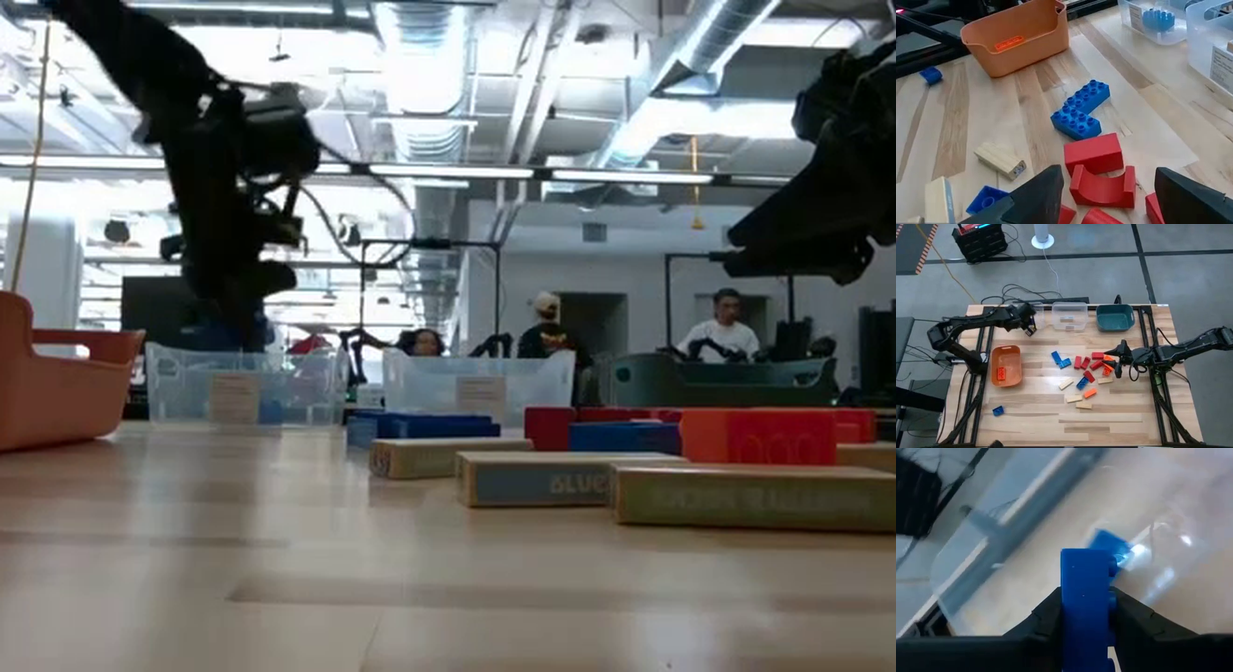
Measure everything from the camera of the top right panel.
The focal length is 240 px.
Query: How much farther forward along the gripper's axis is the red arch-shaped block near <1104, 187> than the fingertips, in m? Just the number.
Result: 0.116
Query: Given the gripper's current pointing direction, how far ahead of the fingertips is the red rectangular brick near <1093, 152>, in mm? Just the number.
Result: 135
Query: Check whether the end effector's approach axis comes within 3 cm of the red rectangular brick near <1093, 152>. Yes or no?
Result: No
